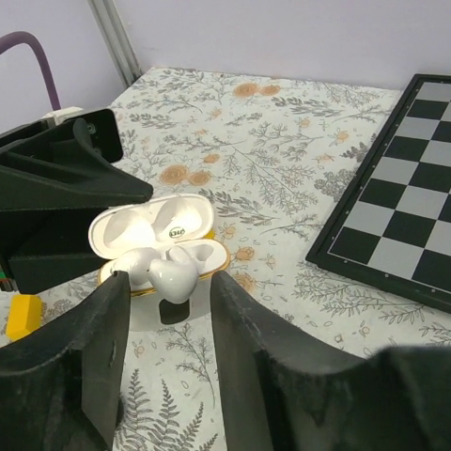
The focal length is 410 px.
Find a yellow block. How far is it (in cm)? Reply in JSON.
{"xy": [24, 318], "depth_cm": 43.3}
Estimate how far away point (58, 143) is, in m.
0.23
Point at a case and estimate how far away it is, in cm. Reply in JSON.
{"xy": [165, 223], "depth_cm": 17.2}
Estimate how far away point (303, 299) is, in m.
0.38
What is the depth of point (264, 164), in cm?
51.3
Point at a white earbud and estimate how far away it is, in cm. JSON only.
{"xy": [174, 274], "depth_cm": 14.7}
